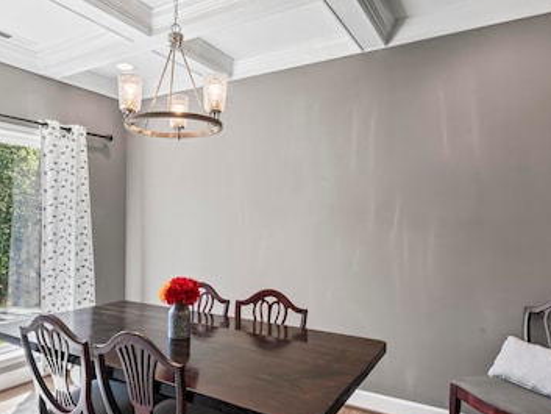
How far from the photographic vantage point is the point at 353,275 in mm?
3333

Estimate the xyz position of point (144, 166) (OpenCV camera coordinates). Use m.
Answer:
(-1.36, -0.41, 4.28)

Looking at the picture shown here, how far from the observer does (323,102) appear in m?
3.46

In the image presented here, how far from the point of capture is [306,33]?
3.27 meters

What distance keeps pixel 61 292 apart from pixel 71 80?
75.6 inches

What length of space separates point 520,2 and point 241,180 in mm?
2241

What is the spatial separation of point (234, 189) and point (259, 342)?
1768mm

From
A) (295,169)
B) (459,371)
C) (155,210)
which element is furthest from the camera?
(155,210)

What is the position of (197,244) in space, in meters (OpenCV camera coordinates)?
(-0.75, 0.35, 3.97)

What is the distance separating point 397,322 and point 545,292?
89 centimetres

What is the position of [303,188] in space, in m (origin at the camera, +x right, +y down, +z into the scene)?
(0.20, -0.15, 3.52)

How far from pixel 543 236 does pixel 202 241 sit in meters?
2.54

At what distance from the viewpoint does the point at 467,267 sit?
2993mm

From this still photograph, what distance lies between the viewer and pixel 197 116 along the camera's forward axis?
2157 mm

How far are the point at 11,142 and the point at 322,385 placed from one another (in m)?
3.21

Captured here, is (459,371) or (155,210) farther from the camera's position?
(155,210)

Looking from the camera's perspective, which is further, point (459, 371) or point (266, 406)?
point (459, 371)

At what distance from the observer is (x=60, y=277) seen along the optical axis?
11.7ft

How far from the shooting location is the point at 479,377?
272 centimetres

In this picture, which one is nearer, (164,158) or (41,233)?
(41,233)

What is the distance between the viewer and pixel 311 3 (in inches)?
107

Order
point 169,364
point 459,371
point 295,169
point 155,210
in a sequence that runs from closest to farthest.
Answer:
point 169,364
point 459,371
point 295,169
point 155,210

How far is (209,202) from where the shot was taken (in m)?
3.91
